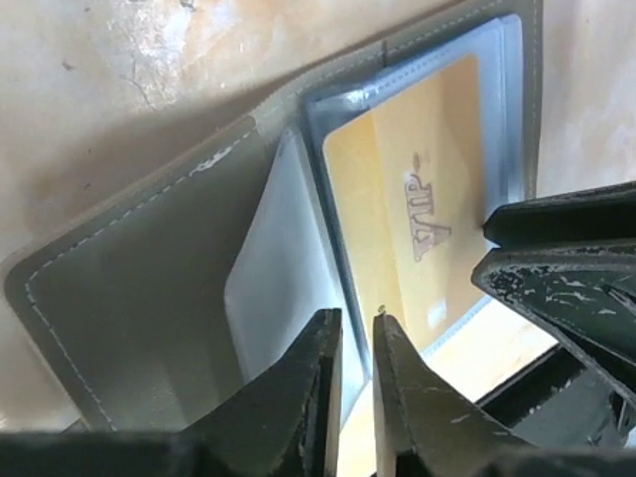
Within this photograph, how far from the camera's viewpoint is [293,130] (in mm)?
142

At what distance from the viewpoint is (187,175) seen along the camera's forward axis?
13.3cm

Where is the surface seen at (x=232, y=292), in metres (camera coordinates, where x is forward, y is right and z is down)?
(0.141, -0.019, 0.012)

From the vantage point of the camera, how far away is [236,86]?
0.442 feet

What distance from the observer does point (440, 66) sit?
152 mm

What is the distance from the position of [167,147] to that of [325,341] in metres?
0.052

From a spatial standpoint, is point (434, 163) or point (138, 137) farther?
point (434, 163)

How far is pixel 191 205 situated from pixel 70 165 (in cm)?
2.6

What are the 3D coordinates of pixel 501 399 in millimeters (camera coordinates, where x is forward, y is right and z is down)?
(277, 85, 74)

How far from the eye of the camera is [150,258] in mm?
134

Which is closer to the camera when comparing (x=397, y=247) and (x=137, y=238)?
(x=137, y=238)

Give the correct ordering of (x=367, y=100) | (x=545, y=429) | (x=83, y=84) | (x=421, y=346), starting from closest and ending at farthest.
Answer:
1. (x=83, y=84)
2. (x=367, y=100)
3. (x=421, y=346)
4. (x=545, y=429)

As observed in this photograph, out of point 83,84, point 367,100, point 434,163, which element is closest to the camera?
point 83,84

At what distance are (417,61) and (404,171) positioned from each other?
2.7 centimetres

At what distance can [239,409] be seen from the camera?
0.087 metres

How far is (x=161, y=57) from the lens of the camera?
123mm

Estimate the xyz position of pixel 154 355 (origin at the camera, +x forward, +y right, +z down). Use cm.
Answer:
(14.3, -3.7, 2.7)

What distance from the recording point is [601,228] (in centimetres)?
17.0

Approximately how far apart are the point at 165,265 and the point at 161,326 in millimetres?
15

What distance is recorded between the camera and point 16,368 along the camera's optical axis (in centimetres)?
12.9

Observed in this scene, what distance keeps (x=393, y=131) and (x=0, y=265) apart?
90 millimetres
